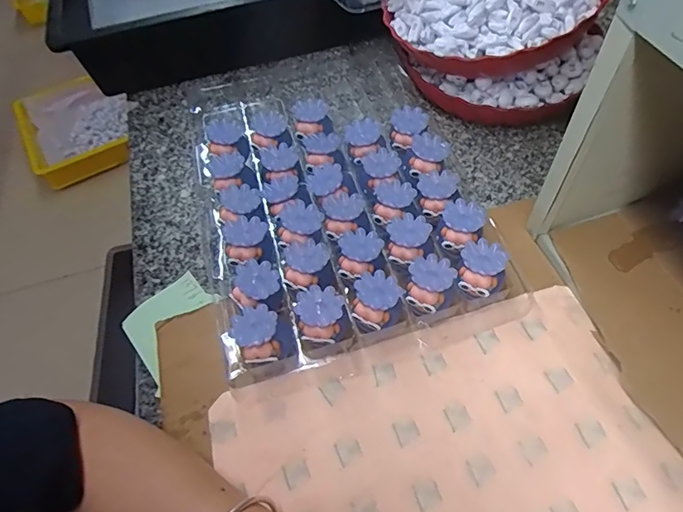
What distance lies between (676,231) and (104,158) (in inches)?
60.60

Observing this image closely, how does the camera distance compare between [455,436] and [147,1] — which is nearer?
[455,436]

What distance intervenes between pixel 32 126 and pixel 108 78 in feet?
4.142

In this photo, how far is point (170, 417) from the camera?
1.245ft

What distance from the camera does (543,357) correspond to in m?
0.372

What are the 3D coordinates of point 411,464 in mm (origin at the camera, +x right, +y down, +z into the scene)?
(53, 156, 344)

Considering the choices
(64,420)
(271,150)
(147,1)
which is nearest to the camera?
(64,420)

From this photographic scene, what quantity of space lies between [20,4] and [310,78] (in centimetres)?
181.7

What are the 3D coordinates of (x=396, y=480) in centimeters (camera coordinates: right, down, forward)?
(4.1, 16.5, 34.0)

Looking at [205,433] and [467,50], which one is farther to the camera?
[467,50]

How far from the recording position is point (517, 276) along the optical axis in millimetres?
413

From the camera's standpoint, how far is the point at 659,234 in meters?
0.415

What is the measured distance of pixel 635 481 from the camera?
0.319 metres

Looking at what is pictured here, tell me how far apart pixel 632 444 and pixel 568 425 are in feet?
0.151

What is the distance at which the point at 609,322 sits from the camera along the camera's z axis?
0.373 m

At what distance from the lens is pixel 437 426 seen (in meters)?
0.358

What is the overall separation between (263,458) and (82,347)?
4.373 ft

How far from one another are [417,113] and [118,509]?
16.39 inches

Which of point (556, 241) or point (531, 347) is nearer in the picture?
point (531, 347)

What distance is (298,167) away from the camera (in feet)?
1.586

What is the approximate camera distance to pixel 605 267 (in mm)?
402

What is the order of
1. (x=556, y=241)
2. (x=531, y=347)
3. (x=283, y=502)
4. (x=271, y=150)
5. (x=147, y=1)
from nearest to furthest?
(x=283, y=502) < (x=531, y=347) < (x=556, y=241) < (x=271, y=150) < (x=147, y=1)

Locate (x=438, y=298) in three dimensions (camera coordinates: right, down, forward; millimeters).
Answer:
(80, 35, 375)
